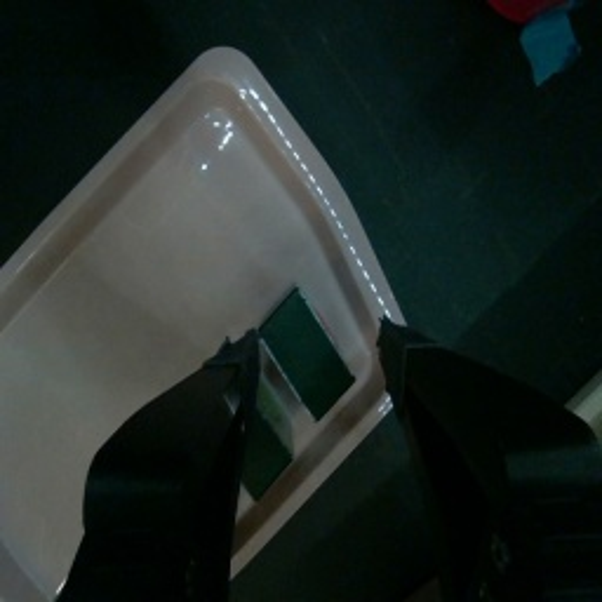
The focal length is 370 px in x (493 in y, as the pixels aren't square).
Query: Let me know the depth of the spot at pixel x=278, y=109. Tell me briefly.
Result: 17.3cm, roughly.
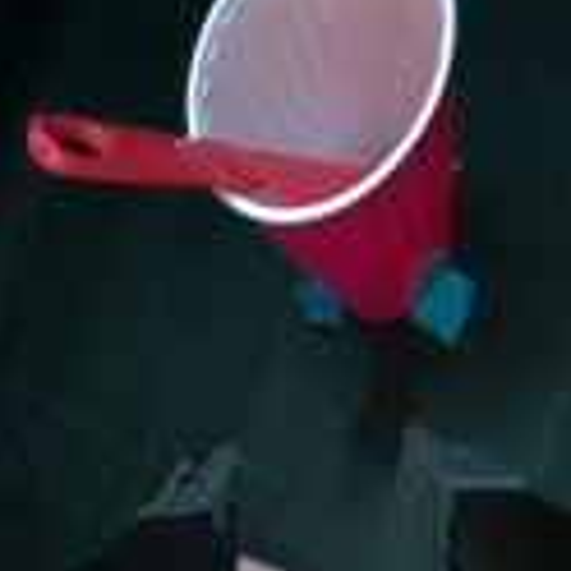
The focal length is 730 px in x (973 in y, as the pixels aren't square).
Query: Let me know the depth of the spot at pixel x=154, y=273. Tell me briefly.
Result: 40.9cm, roughly.
